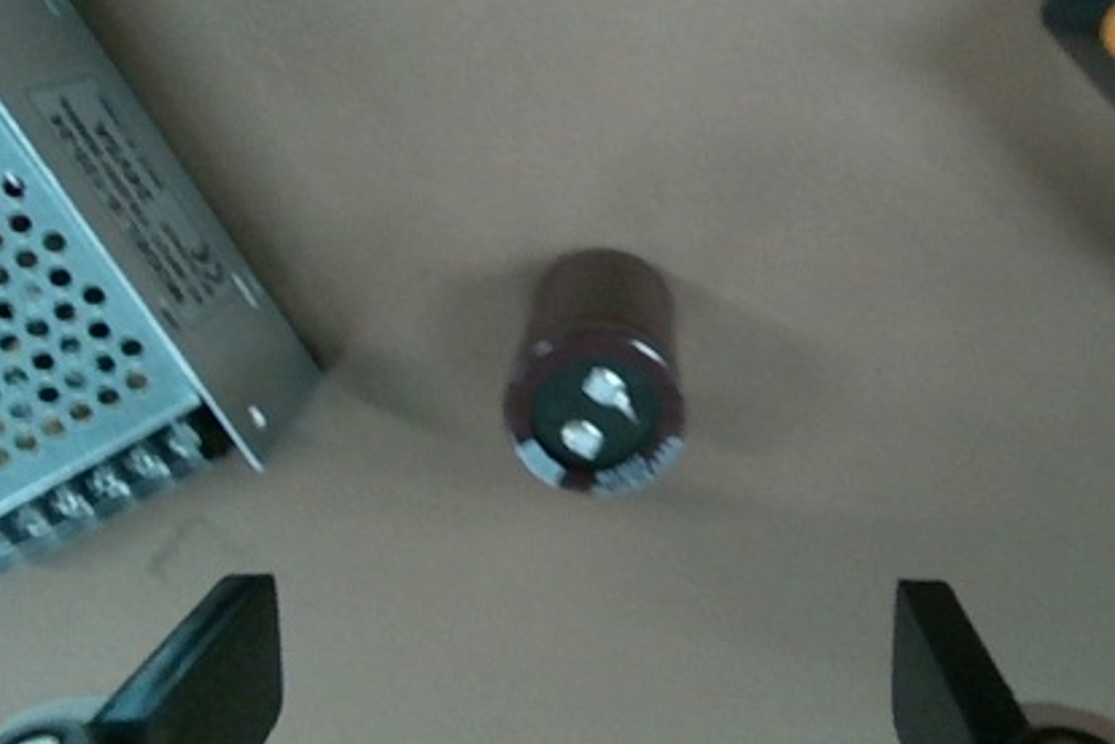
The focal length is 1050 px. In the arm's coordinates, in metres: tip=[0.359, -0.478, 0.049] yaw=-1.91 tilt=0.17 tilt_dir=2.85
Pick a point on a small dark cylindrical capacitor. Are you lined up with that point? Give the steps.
Small dark cylindrical capacitor: pixel (593, 394)
Going straight down, the gripper lands at: (601, 460)
Error right in the picture ≈ 0.001 m
Error up in the picture ≈ 0.035 m
Picture right, in the arm's axes = (cos(yaw), sin(yaw)) = (cos(-1.91), sin(-1.91)) = (-0.333, -0.943)
Picture up, in the arm's axes = (-sin(yaw), cos(yaw)) = (0.943, -0.333)
Move = error right * picture right + error up * picture up = 0.001 * (-0.333, -0.943) + 0.035 * (0.943, -0.333) = (0.033, -0.013) m
Goal = tip + move = (0.359, -0.478) + (0.033, -0.013) = (0.392, -0.491) m
Length of the move = sqrt(0.033^2 + (-0.013)^2) = 0.035 m
Lined up (within 0.02 m)? 0.035 >= 0.02, so no
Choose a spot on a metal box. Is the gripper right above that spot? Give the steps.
Metal box: pixel (30, 324)
Going straight down, the gripper lands at: (601, 460)
Error right in the picture ≈ -0.093 m
Error up in the picture ≈ 0.046 m
Picture right, in the arm's axes = (cos(yaw), sin(yaw)) = (cos(-1.91), sin(-1.91)) = (-0.333, -0.943)
Picture up, in the arm's axes = (-sin(yaw), cos(yaw)) = (0.943, -0.333)
Move = error right * picture right + error up * picture up = -0.093 * (-0.333, -0.943) + 0.046 * (0.943, -0.333) = (0.074, 0.072) m
Goal = tip + move = (0.359, -0.478) + (0.074, 0.072) = (0.433, -0.406) m
Length of the move = sqrt(0.074^2 + 0.072^2) = 0.103 m
Lined up (within 0.02 m)? 0.103 >= 0.02, so no
